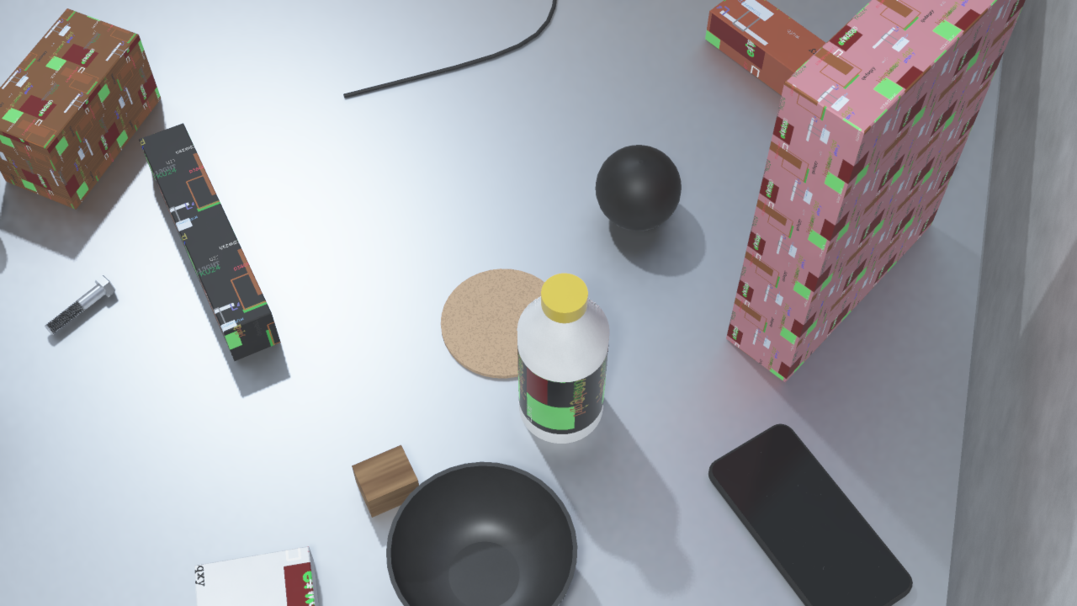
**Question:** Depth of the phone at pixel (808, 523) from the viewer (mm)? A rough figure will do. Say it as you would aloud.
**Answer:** nine hundred seventy-two millimetres

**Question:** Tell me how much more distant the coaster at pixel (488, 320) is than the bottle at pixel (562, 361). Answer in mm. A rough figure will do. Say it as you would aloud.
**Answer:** one hundred forty-five millimetres

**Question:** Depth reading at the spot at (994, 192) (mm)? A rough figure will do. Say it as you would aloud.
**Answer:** one thousand three hundred eighty-one millimetres

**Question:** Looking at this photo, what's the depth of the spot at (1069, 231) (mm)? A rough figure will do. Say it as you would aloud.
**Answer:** one thousand forty millimetres

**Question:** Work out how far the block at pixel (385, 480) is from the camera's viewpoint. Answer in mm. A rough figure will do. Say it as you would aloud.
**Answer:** nine hundred sixty-eight millimetres

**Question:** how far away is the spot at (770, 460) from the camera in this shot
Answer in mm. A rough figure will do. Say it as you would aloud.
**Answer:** nine hundred ninety-seven millimetres

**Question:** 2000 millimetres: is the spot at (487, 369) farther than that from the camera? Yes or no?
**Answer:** no

